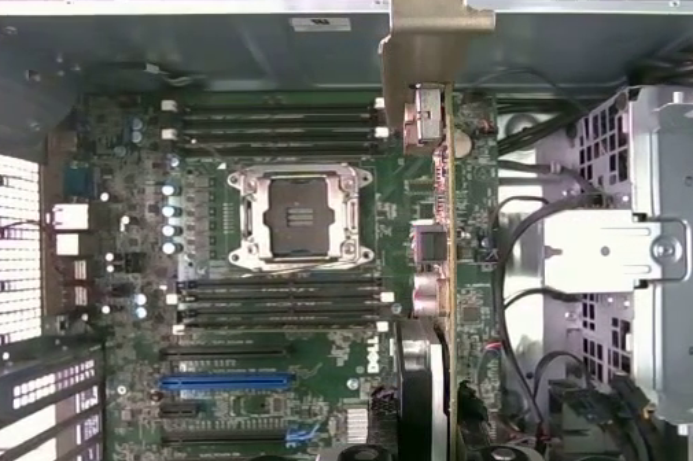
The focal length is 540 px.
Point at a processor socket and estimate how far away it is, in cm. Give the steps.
Position in the image: (299, 210)
Edges: (241, 218), (359, 216)
Size in the image = √((359 − 241)² + (218 − 216)²) = 118 px
Real size ≈ 8.4 cm
Depth = focal length × real size / size in the image = 540 × 8.4 / 118 = 38.4 cm
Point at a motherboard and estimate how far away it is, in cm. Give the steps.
Position in the image: (251, 238)
Edges: (64, 310), (490, 293)
Size in the image = √((490 − 64)² + (310 − 293)²) = 426 px
Real size ≈ 29.8 cm
Depth = focal length × real size / size in the image = 540 × 29.8 / 426 = 37.8 cm
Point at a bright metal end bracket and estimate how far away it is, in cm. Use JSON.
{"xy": [434, 25], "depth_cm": 12.9}
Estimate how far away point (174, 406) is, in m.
0.38
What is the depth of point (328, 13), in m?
0.24
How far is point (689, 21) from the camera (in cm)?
26.5
